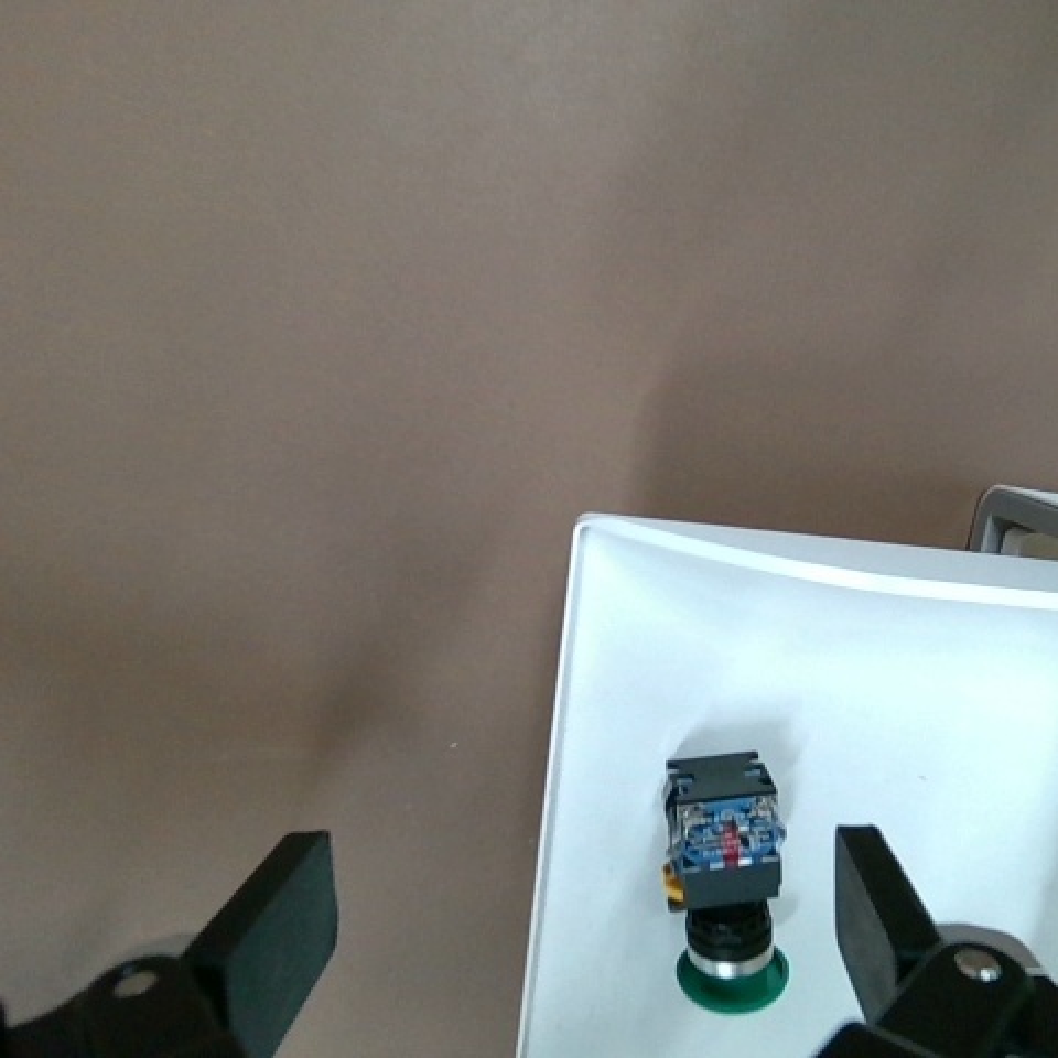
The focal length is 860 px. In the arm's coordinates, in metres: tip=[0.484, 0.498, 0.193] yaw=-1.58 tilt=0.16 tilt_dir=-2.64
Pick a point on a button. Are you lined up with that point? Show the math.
Button: at (726, 871)
Spot straight below the gripper: (574, 631)
Gap right in the image ≈ 0.046 m
Gap up in the image ≈ -0.075 m
Image right, in the arm's axes = (cos(yaw), sin(yaw)) = (cos(-1.58), sin(-1.58)) = (-0.009, -1.000)
Image up, in the arm's axes = (-sin(yaw), cos(yaw)) = (1.000, -0.009)
Move = gap right × image right + gap up × image up = 0.046 × (-0.009, -1.000) + (-0.075) × (1.000, -0.009) = (-0.075, -0.045) m
New position = tip + move = (0.484, 0.498) + (-0.075, -0.045) = (0.409, 0.453) m
Distance to move = √((-0.075)² + (-0.045)²) = 0.087 m
Lined up (within 0.02 m)? 0.087 ≥ 0.02, so no
